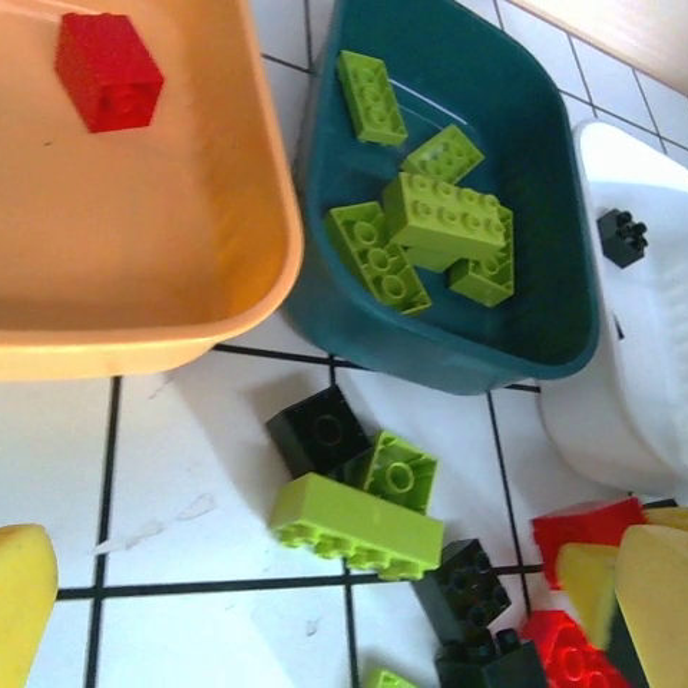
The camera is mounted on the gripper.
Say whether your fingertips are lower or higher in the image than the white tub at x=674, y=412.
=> lower
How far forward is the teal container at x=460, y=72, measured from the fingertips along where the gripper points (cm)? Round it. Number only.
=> 35
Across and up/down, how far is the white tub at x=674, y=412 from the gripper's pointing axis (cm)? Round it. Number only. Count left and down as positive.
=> [-24, 14]
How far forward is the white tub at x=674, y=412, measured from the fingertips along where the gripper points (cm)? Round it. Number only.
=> 26
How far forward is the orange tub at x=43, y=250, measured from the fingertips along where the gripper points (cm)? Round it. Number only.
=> 16
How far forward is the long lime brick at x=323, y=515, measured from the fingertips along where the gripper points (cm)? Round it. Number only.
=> 9
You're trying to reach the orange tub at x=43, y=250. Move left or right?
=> left
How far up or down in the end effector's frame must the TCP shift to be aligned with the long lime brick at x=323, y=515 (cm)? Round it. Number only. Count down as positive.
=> 8
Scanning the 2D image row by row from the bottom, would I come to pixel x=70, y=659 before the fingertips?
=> yes
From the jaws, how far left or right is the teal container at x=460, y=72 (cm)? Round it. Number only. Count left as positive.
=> -9
